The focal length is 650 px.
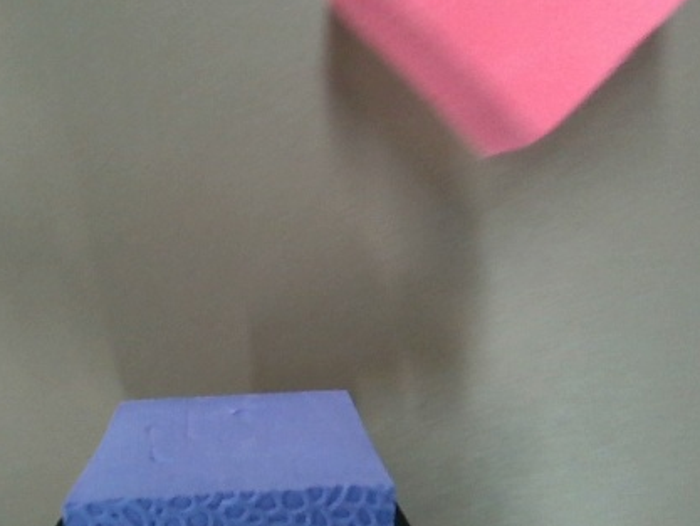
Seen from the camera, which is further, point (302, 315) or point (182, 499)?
point (302, 315)

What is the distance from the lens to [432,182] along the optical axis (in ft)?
0.59

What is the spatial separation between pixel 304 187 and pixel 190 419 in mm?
71

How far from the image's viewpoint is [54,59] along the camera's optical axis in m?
0.18

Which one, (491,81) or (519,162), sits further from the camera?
(519,162)

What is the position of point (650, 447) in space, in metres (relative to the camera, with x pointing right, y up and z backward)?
(0.081, -0.051, -0.185)

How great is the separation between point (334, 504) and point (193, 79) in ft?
0.40

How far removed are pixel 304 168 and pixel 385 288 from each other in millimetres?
40

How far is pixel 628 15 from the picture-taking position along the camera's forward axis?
0.380 ft

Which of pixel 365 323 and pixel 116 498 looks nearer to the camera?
pixel 116 498

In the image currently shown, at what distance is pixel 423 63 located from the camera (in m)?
0.14

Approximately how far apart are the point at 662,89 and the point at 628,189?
0.03m

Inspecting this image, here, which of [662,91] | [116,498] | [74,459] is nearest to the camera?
[116,498]

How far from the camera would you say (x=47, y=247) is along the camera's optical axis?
0.614ft

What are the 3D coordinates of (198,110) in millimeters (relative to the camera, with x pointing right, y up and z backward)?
(-43, 43, -180)

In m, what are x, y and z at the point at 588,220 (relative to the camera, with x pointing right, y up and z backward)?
(0.062, 0.011, -0.179)

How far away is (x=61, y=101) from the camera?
0.597 ft

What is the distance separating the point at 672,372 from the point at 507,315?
4.6 centimetres

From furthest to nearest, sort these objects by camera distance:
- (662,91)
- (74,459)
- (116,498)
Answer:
(74,459) → (662,91) → (116,498)

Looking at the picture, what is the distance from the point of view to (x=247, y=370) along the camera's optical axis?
0.619 ft

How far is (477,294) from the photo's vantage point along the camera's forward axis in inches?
7.19

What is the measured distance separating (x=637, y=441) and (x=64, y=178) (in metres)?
0.18

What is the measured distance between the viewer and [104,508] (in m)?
0.11
